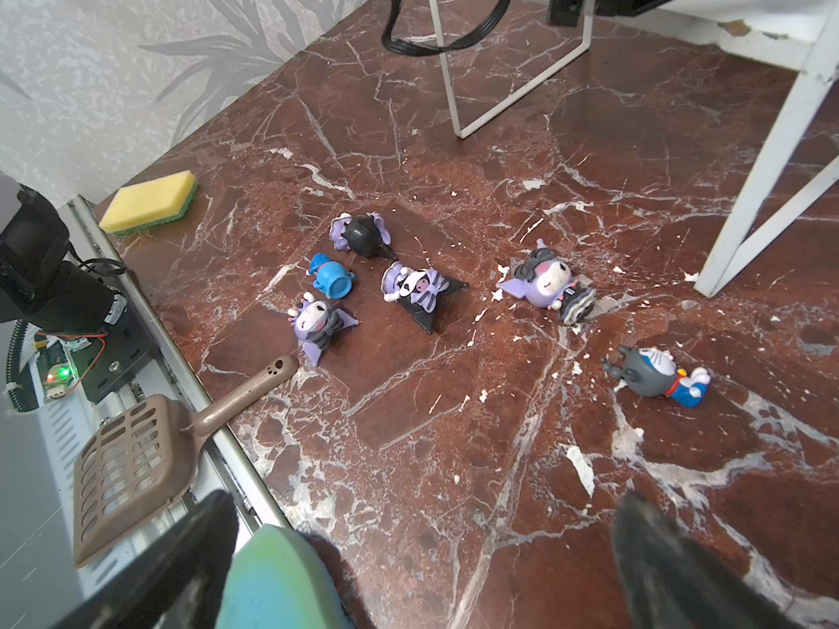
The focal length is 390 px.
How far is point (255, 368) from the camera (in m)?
0.348
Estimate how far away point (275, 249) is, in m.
0.429
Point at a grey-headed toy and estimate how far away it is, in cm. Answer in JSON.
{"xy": [653, 371], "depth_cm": 23.4}
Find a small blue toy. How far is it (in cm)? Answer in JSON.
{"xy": [330, 279], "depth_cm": 34.8}
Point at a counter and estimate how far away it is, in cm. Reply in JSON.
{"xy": [478, 416], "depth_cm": 27.5}
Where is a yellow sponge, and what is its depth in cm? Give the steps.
Pixel: (150, 201)
Edge pixels: (102, 217), (196, 190)
Size in the image = sqrt((196 - 102)^2 + (217 - 190)^2) = 98 px
Actual size: about 13.0 cm
Distance from the camera = focal length * actual size / size in the image = 390 * 13.0 / 98 = 51.7 cm
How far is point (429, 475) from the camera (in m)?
0.262
